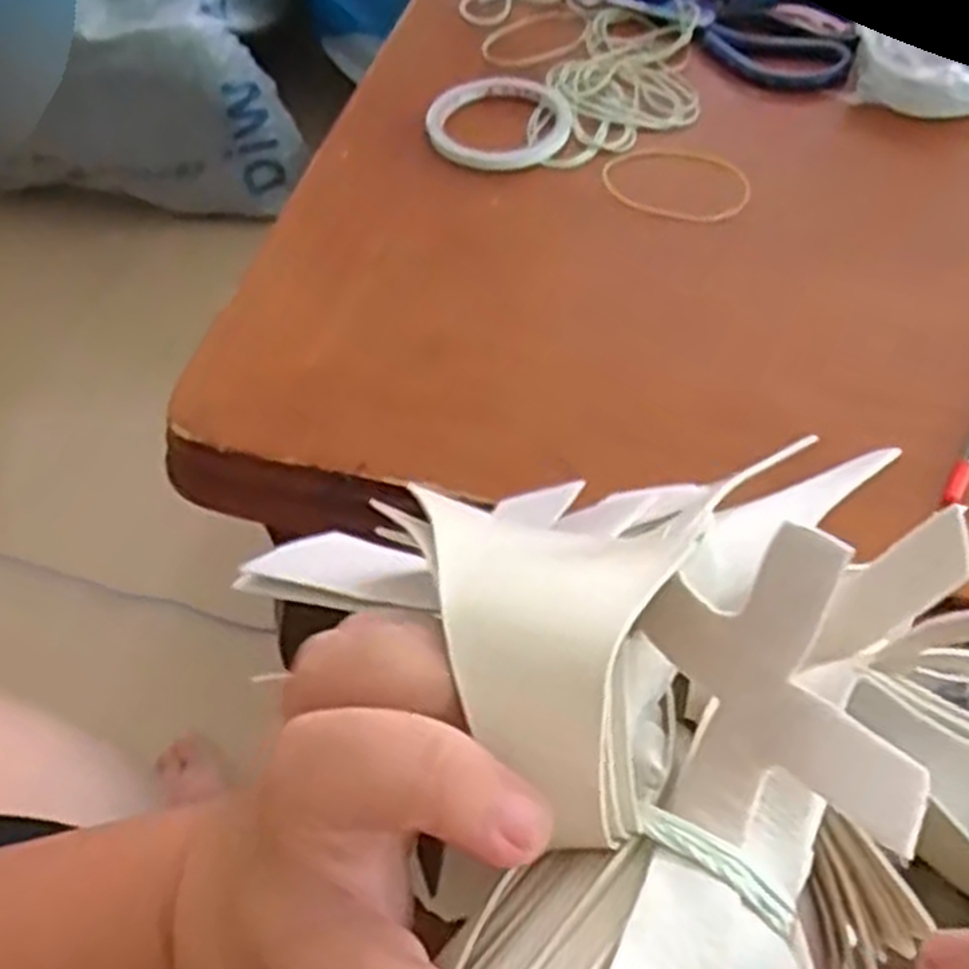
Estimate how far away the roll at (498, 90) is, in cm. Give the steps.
Edges: (424, 122), (572, 122)
Real span ≈ 9.8 cm
Apparent span = 572 - 424 = 148 px
Focal length ≈ 1010 px
Depth = focal length * real span / apparent span = 1010 * 9.8 / 148 = 66.9 cm
